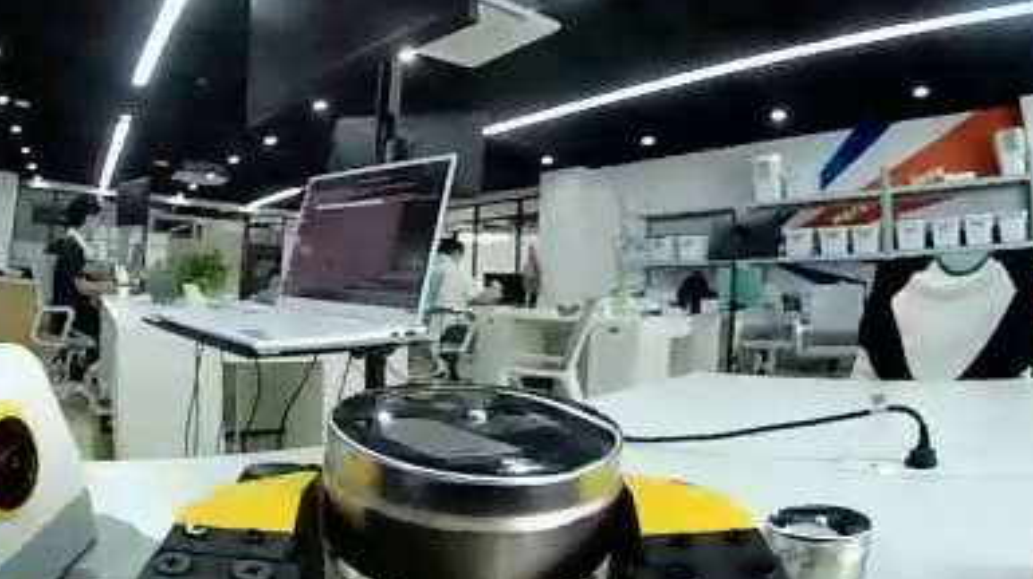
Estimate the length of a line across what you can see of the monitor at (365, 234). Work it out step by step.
Physical size ≈ 21.5 cm
Endpoints: (351, 302), (381, 166)
Size in the image = √((381 - 351)² + (302 - 166)²) = 139 px
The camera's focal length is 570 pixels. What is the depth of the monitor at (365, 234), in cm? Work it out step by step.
Distance = focal length · physical size / size in the image = 570 · 21.5 / 139 = 88.2 cm
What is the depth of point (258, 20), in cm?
101.0
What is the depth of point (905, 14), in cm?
297.9
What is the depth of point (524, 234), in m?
5.868
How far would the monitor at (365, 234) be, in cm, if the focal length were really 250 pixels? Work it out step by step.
Distance = focal length · physical size / size in the image = 250 · 21.5 / 139 = 38.7 cm
